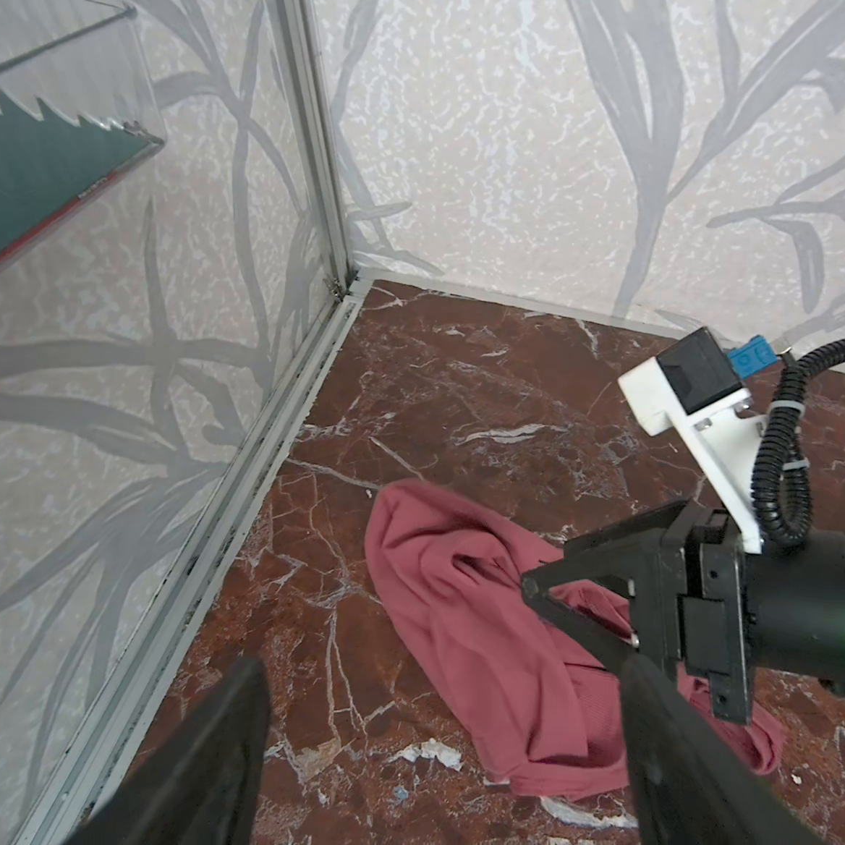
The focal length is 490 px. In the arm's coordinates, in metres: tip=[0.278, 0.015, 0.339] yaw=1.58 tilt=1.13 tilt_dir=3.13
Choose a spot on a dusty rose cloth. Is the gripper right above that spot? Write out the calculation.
Dusty rose cloth: pixel (527, 689)
Going straight down, the gripper lands at: (430, 782)
Gap right in the image ≈ 0.069 m
Gap up in the image ≈ 0.048 m
Image right, in the arm's axes = (cos(yaw), sin(yaw)) = (cos(1.58), sin(1.58)) = (-0.009, 1.000)
Image up, in the arm's axes = (-sin(yaw), cos(yaw)) = (-1.000, -0.009)
Move = gap right * image right + gap up * image up = 0.069 * (-0.009, 1.000) + 0.048 * (-1.000, -0.009) = (-0.049, 0.069) m
Goal = tip + move = (0.278, 0.015) + (-0.049, 0.069) = (0.229, 0.084) m
Length of the move = sqrt((-0.049)^2 + 0.069^2) = 0.085 m
Lined up (within 0.02 m)? 0.085 >= 0.02, so no
